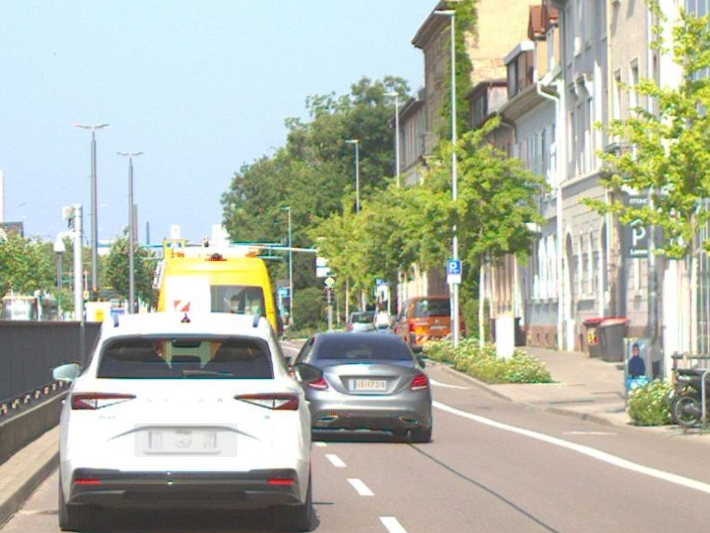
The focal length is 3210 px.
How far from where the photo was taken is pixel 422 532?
2267 centimetres

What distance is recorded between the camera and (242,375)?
72.0ft

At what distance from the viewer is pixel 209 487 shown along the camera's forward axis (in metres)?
22.1

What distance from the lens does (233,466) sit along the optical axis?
21.9 meters

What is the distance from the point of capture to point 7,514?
72.1 feet

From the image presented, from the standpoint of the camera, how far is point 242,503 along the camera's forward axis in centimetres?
2228

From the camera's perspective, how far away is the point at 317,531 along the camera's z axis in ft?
74.5

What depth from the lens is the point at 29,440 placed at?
31.5 metres

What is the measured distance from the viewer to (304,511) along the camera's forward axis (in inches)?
983
